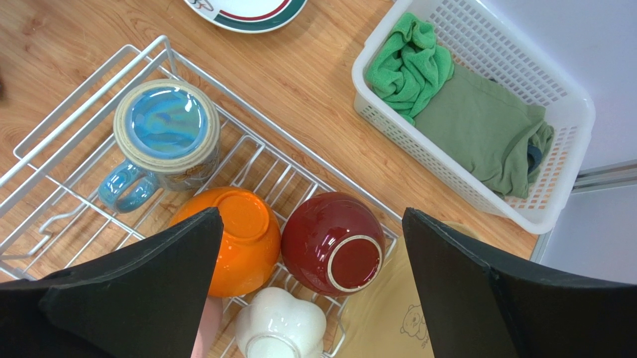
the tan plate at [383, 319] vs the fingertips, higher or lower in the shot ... lower
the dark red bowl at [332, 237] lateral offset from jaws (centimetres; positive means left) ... -1.8
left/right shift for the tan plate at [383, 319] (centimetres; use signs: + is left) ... -7.5
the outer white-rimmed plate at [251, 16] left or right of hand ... left
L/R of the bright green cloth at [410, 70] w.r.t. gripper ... right
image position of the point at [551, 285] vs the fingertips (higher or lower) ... lower
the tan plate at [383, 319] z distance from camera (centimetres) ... 34.1
